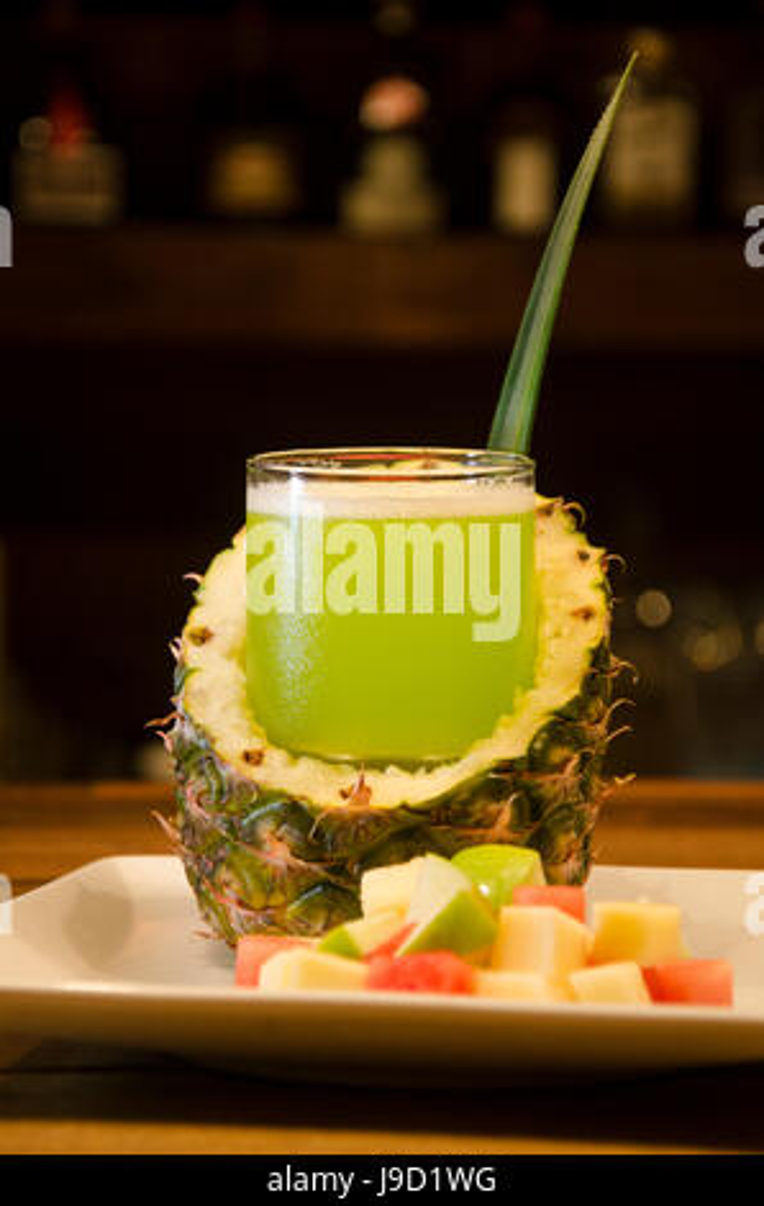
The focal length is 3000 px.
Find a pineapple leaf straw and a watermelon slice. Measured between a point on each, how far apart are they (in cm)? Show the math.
Pineapple leaf straw: pixel (549, 296), depth ≈ 93.0 cm
Watermelon slice: pixel (421, 973), depth ≈ 75.1 cm
Gap across the image ≈ 19.3 cm
Depth gap = 93.0 - 75.1 = 17.9 cm
Total distance = sqrt(gap across the image^2 + depth gap^2) = sqrt(19.3^2 + 17.9^2) = 26.3 cm
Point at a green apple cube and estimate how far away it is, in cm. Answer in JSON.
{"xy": [447, 912], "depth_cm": 75.0}
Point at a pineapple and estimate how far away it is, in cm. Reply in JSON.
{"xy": [385, 817], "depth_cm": 87.0}
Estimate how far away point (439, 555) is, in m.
0.894
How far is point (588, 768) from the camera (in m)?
0.909
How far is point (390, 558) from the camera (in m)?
0.891
